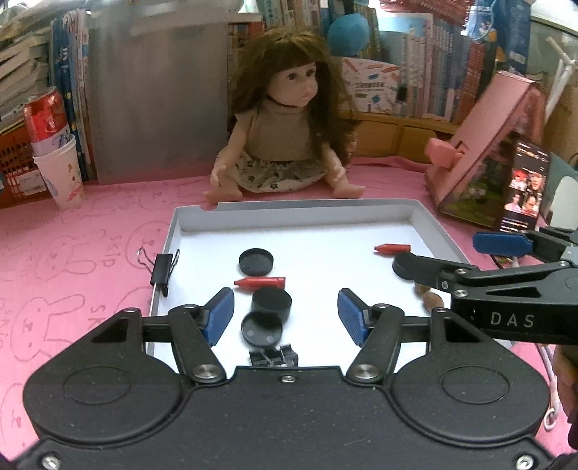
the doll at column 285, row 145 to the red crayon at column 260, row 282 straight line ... 8 inches
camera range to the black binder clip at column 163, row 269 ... 8 inches
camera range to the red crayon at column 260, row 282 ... 9 inches
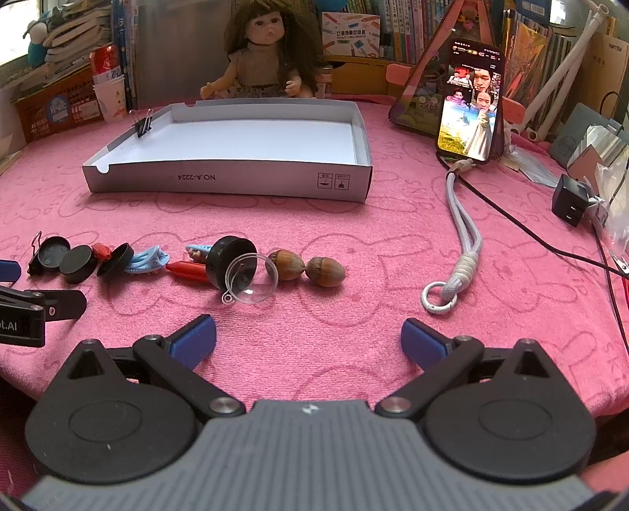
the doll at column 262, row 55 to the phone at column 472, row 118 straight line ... 14 inches
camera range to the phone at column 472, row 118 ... 12 inches
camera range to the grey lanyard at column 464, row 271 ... 7 inches
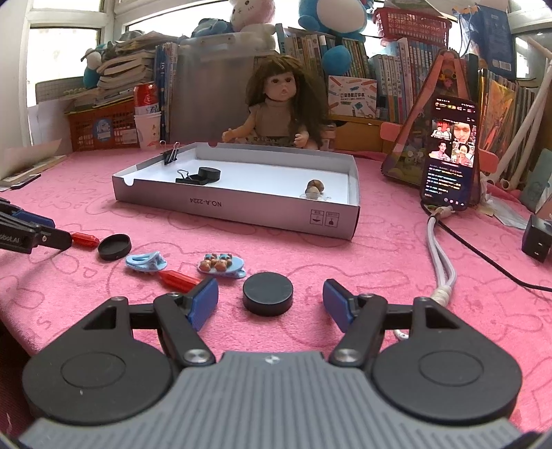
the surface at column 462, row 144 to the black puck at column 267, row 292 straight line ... 13 inches
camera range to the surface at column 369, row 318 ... 3 inches
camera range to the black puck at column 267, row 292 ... 6 inches
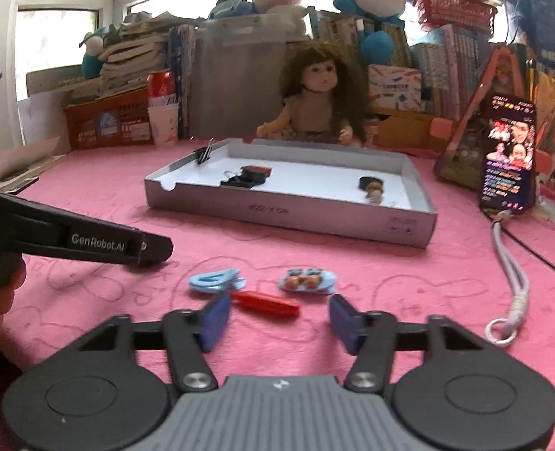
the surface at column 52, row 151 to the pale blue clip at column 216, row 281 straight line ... 29 inches
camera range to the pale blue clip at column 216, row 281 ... 7 inches
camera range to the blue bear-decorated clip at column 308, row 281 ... 7 inches
